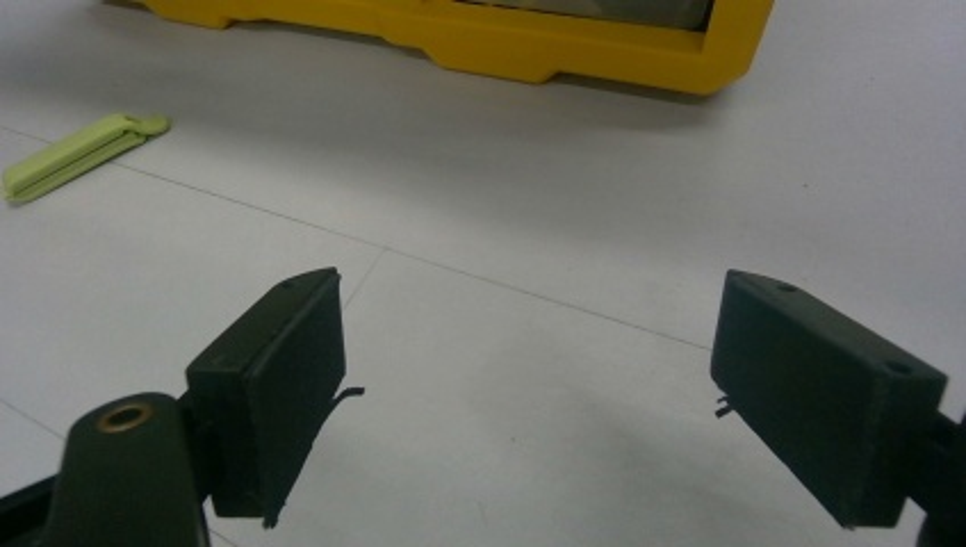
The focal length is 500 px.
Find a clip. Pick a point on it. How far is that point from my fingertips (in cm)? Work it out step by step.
Where the fingertips would meet: pixel (521, 302), depth ≈ 11.2 cm
Clip: pixel (78, 147), depth ≈ 20.4 cm
Forward = object depth - fingertip depth = 20.4 - 11.2 = 9.2 cm
Right of the fingertips ≈ -17.6 cm
Down from the fingertips ≈ -5.9 cm
Total distance = sqrt(forward^2 + right^2 + down^2) = sqrt(9.2^2 + (-17.6)^2 + (-5.9)^2) = 20.7 cm
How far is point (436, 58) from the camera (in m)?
0.223
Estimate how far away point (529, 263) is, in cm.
15.8
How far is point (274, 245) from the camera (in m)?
0.174
